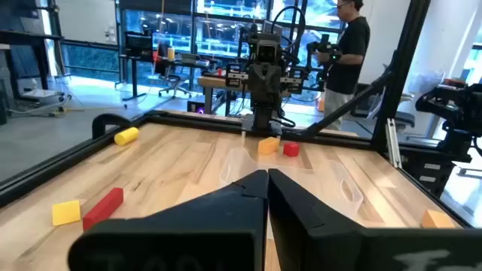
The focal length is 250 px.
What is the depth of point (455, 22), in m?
3.522
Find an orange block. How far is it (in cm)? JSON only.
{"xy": [435, 220], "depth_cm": 38.5}
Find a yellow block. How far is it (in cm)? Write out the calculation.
Position in the image: (65, 211)
Edge pixels: (64, 202), (68, 222)
Span in the image = √((68 - 64)² + (222 - 202)²) = 20 px
Physical span ≈ 2.8 cm
Depth = focal length · physical span / span in the image = 250 · 2.8 / 20 = 35.0 cm
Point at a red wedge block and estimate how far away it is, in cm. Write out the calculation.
Position in the image: (102, 210)
Edge pixels: (83, 229), (122, 190)
Span in the image = √((122 - 83)² + (229 - 190)²) = 55 px
Physical span ≈ 7.5 cm
Depth = focal length · physical span / span in the image = 250 · 7.5 / 55 = 34.1 cm
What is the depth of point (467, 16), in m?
3.444
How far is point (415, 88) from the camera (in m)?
3.870
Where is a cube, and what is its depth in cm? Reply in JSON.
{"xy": [291, 146], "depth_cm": 63.1}
